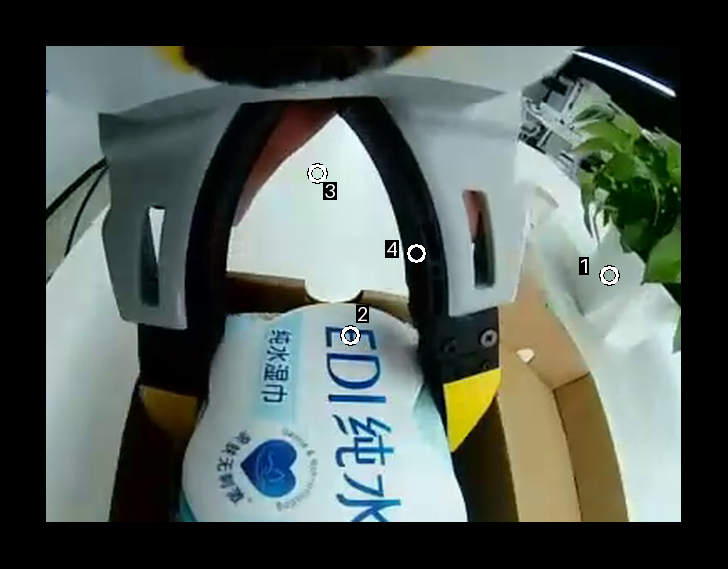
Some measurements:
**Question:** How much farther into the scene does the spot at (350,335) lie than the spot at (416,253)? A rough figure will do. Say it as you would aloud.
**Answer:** three centimetres

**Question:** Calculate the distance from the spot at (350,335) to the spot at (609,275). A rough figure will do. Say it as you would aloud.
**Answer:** forty-four centimetres

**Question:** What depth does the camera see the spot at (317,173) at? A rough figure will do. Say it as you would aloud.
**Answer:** forty-six centimetres

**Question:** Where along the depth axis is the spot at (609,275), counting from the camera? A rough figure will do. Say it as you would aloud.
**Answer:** thirty-nine centimetres

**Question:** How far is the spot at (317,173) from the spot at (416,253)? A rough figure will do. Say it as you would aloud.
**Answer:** forty-one centimetres

